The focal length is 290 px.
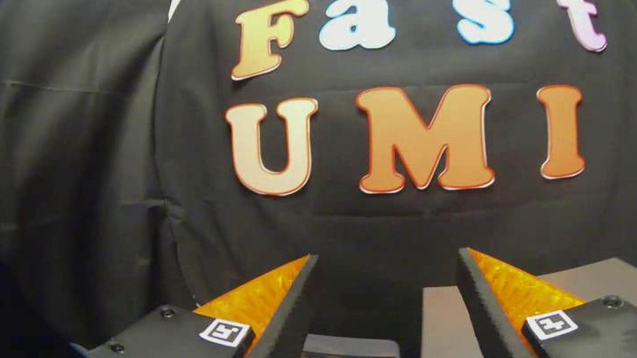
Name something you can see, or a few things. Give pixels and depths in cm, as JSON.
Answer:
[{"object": "black cloth wall", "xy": [397, 228], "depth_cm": 74.6}]

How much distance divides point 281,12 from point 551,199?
1.130 m

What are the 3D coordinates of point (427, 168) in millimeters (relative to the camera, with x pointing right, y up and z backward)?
(283, 27, -712)

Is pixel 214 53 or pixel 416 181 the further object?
pixel 214 53

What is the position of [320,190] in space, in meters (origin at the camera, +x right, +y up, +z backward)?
(0.005, -0.039, -0.807)

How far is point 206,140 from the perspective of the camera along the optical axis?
941mm

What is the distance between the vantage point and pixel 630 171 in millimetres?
502

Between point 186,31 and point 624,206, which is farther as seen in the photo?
point 186,31

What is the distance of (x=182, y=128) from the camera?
0.962m

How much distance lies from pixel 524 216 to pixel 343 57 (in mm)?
756

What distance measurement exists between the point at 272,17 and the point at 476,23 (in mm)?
703

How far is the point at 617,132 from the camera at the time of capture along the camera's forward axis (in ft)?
1.683

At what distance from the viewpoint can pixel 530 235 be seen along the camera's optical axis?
0.635 metres

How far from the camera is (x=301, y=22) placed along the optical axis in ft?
2.682

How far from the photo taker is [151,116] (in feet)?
3.164

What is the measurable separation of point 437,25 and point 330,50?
344 millimetres

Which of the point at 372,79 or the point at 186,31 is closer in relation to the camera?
the point at 372,79

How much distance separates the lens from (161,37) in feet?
3.184
